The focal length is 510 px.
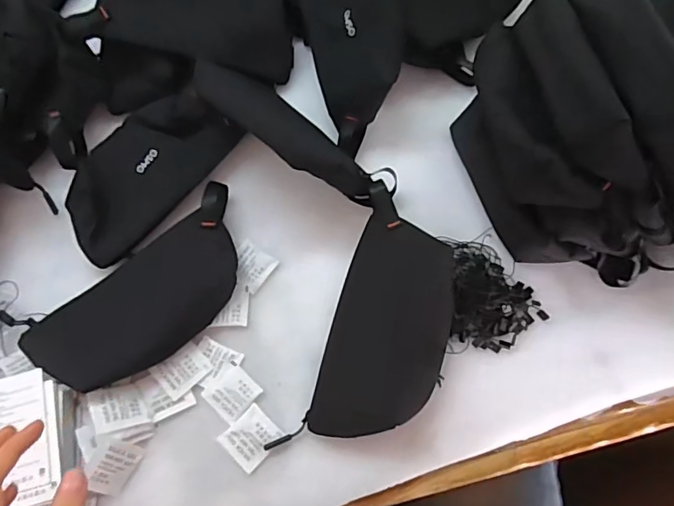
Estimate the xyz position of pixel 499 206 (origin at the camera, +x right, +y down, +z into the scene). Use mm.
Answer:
(147, -41, 448)

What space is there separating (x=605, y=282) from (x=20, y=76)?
575 millimetres

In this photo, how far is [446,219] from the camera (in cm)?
48.4

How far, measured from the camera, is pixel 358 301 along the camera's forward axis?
1.454ft

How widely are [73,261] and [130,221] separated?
7.1 cm

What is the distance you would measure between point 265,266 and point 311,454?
172mm

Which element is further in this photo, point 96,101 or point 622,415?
point 96,101

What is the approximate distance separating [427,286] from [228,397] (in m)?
0.20

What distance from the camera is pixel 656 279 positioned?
17.37 inches

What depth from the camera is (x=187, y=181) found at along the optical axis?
507 mm

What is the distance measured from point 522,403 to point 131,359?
32.9 cm

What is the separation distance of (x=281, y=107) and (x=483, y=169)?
0.20 metres

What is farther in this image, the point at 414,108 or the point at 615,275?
the point at 414,108

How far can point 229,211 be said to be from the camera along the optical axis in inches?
19.79

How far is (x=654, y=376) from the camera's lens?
417 millimetres

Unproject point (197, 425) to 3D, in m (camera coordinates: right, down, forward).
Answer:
(-0.117, 0.147, 0.432)

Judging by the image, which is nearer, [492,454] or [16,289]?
[492,454]

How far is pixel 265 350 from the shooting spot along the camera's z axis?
449 mm

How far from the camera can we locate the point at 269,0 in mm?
532

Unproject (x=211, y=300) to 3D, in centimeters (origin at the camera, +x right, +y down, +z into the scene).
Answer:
(-11.0, 4.3, 45.1)

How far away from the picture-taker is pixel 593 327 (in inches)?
17.35
